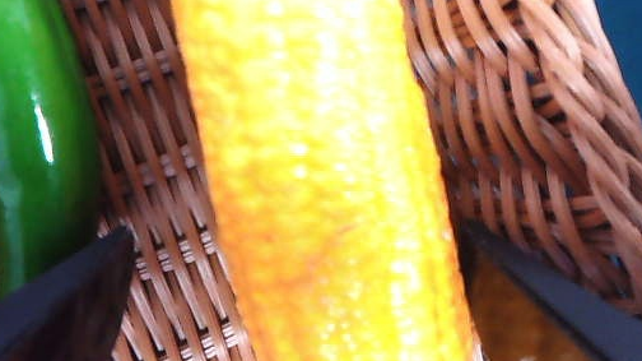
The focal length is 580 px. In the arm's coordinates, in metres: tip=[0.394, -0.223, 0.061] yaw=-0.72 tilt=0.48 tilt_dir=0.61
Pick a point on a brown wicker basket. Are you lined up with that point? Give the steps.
Brown wicker basket: at (493, 49)
Where the gripper would land: (303, 239)
Gap right in the image ~ 0.034 m
Gap up in the image ~ 0.037 m
Image right, in the arm's axes = (cos(yaw), sin(yaw)) = (cos(-0.72), sin(-0.72)) = (0.752, -0.659)
Image up, in the arm's axes = (-sin(yaw), cos(yaw)) = (0.659, 0.752)
Move = gap right * image right + gap up * image up = 0.034 * (0.752, -0.659) + 0.037 * (0.659, 0.752) = (0.050, 0.005) m
New position = tip + move = (0.394, -0.223) + (0.050, 0.005) = (0.444, -0.218) m
Distance to move = sqrt(0.050**2 + 0.005**2) = 0.050 m
Lined up (within 0.02 m)? 0.050 >= 0.02, so no
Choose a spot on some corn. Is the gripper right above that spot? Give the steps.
Corn: at (315, 163)
Where the gripper would land: (303, 239)
Gap right in the image ~ -0.002 m
Gap up in the image ~ 0.016 m
Image right, in the arm's axes = (cos(yaw), sin(yaw)) = (cos(-0.72), sin(-0.72)) = (0.752, -0.659)
Image up, in the arm's axes = (-sin(yaw), cos(yaw)) = (0.659, 0.752)
Move = gap right * image right + gap up * image up = -0.002 * (0.752, -0.659) + 0.016 * (0.659, 0.752) = (0.009, 0.013) m
New position = tip + move = (0.394, -0.223) + (0.009, 0.013) = (0.403, -0.210) m
Distance to move = sqrt(0.009**2 + 0.013**2) = 0.016 m
Lined up (within 0.02 m)? 0.016 < 0.02, so yes
